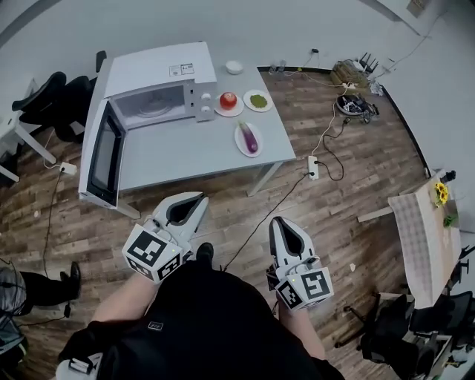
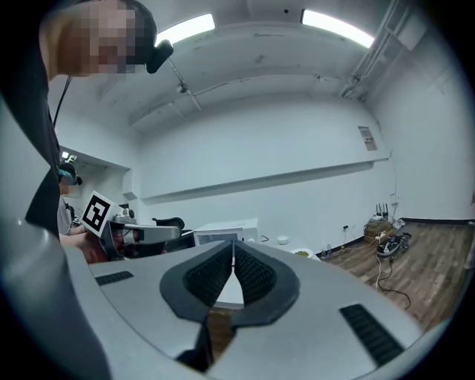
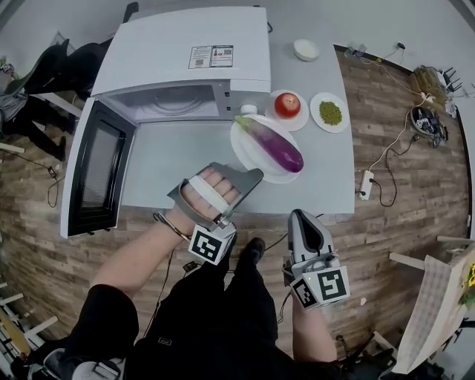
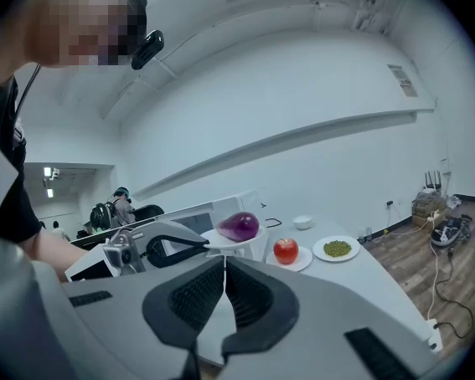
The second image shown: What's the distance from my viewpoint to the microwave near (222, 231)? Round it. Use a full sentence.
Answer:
The distance between the lens and the microwave near (222, 231) is 0.7 m.
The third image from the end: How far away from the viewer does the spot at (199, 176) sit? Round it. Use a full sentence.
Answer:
The distance between the camera and the spot at (199, 176) comes out to 1.8 m.
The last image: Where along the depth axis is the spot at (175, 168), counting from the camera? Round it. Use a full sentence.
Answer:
The distance between the camera and the spot at (175, 168) comes out to 1.6 m.
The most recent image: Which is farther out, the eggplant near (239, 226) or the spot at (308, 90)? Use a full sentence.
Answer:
Between the eggplant near (239, 226) and the spot at (308, 90), the greater distance from the camera belongs to the spot at (308, 90).
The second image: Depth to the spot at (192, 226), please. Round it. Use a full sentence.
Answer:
Seen from the camera, the spot at (192, 226) lies at a depth of 1.8 m.
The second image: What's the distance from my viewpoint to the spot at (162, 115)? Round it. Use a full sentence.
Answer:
The camera sees the spot at (162, 115) at a depth of 1.9 m.
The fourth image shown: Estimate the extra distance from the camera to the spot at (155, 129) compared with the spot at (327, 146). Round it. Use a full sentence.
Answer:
From the camera, the spot at (155, 129) is more distant than the spot at (327, 146) by 0.4 m.
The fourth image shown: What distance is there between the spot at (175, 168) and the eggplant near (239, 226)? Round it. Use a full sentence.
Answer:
The vector from the spot at (175, 168) to the eggplant near (239, 226) has a length of 1.7 m.
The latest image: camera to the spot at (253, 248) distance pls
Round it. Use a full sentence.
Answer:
Along the camera's viewing axis, the spot at (253, 248) is 0.3 m out.
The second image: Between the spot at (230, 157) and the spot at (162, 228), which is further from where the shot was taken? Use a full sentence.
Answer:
Given the spot at (162, 228) and the spot at (230, 157), the farther one from the lens is the spot at (230, 157).
